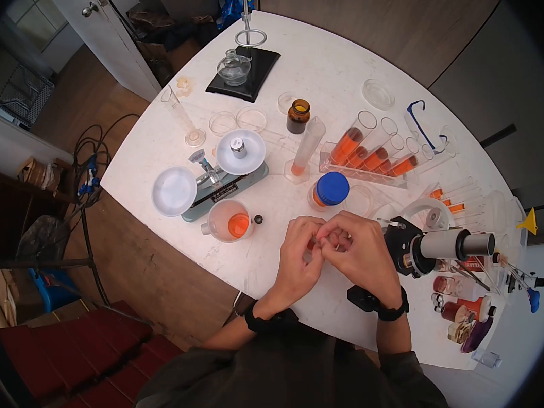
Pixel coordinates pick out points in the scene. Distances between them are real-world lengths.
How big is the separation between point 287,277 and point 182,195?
20.1 cm

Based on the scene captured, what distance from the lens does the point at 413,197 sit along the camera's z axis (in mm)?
419

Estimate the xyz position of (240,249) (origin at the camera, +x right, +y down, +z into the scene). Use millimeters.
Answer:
(-59, 87, 387)

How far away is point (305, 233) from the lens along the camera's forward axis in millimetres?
286

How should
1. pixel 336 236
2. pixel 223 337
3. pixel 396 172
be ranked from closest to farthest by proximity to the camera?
pixel 336 236, pixel 223 337, pixel 396 172

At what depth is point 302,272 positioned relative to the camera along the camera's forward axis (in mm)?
279

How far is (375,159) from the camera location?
1.137 feet

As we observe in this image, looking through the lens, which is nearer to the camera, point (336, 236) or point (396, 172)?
point (336, 236)

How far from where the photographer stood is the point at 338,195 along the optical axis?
0.310 m

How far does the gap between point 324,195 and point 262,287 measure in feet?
0.688

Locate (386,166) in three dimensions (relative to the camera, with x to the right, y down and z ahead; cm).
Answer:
(23.7, -7.6, 37.6)

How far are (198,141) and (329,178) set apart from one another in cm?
28.8

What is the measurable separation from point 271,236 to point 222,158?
17.2cm

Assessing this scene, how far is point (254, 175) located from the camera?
388mm

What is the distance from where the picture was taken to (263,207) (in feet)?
1.319

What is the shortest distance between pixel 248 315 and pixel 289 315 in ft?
0.250

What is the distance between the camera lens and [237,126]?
42.5 cm

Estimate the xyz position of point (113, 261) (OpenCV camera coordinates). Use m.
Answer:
(-1.041, 0.385, 1.042)

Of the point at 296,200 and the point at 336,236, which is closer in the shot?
the point at 336,236

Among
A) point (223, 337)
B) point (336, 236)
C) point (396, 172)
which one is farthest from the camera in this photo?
point (396, 172)

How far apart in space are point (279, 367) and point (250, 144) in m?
0.352

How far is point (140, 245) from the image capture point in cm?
108.5
